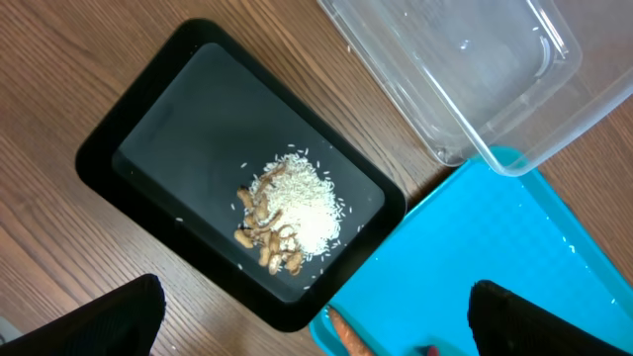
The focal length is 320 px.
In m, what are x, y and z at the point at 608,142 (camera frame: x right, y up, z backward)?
(0.332, 0.041, -0.362)

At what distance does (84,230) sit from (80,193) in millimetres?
40

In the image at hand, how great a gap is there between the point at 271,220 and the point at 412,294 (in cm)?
18.5

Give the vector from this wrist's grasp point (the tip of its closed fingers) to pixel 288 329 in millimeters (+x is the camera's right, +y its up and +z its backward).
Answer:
(-29, -119, -228)

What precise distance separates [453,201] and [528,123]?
4.70 inches

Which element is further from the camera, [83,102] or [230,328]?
[230,328]

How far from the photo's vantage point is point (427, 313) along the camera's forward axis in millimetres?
372

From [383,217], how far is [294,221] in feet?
0.314

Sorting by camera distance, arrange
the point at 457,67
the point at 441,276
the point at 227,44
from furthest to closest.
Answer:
the point at 441,276
the point at 457,67
the point at 227,44

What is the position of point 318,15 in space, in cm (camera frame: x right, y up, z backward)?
(0.1, 16.5, -32.2)

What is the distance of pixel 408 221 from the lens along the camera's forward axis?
0.355m

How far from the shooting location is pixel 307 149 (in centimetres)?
33.5

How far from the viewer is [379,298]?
0.365 metres

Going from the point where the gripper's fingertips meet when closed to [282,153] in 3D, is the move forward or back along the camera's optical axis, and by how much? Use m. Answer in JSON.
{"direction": "forward", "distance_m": 0.238}

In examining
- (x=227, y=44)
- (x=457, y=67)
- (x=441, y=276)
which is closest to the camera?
(x=227, y=44)

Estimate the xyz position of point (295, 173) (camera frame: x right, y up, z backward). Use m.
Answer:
(-0.023, 0.006, -0.332)

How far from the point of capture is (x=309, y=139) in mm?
333

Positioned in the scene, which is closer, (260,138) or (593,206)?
(260,138)

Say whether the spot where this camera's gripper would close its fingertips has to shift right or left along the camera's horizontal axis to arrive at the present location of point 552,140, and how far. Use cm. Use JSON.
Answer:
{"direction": "right", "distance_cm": 18.6}

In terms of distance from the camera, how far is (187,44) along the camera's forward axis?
0.301 meters

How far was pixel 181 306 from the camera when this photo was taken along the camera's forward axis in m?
0.351

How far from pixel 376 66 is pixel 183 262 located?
29.0cm

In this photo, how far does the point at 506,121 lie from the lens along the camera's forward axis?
1.142ft

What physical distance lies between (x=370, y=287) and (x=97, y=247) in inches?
11.73

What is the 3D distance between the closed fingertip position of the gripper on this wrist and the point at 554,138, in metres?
0.254

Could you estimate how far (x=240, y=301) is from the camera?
323 millimetres

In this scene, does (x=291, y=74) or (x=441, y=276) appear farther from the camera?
(x=441, y=276)
